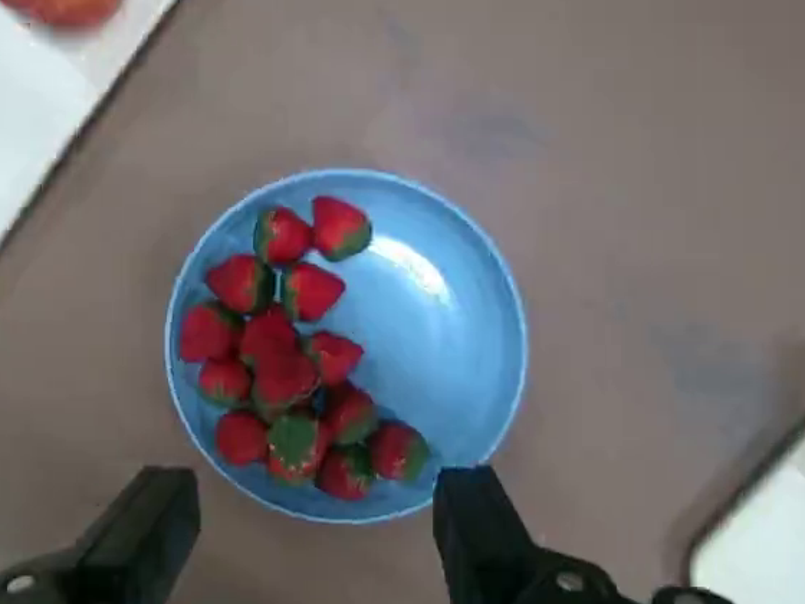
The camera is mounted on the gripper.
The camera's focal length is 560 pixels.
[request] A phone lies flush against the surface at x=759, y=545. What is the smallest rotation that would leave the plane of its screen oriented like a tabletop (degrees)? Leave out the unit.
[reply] 0
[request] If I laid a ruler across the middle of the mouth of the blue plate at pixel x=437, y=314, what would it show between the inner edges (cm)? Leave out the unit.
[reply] 19.0
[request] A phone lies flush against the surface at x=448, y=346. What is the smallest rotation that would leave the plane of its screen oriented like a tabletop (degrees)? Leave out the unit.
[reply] 2
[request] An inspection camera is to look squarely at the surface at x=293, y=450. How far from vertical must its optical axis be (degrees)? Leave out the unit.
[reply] 32
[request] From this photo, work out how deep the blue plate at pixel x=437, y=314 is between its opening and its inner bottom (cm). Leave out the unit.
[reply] 2.2
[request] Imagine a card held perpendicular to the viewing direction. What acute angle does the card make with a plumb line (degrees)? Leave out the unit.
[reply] 82
